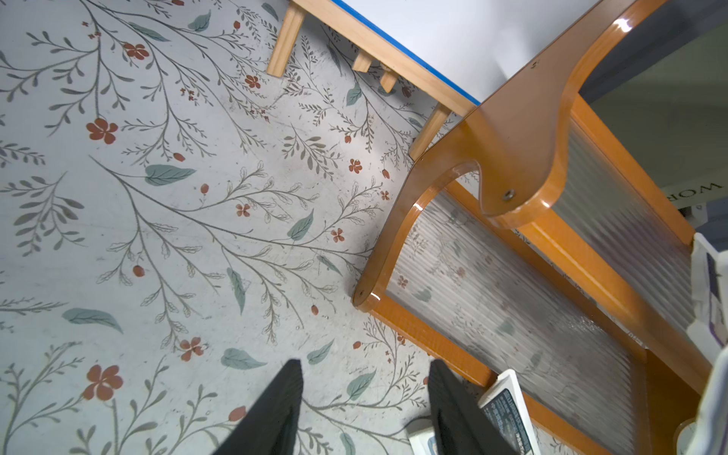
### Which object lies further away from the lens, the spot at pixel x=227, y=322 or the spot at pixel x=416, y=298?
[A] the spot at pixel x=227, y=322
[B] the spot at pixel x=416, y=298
[B] the spot at pixel x=416, y=298

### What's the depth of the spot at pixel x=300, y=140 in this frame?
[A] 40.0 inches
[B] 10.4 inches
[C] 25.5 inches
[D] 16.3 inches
[B] 10.4 inches

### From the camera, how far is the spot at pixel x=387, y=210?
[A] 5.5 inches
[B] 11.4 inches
[B] 11.4 inches

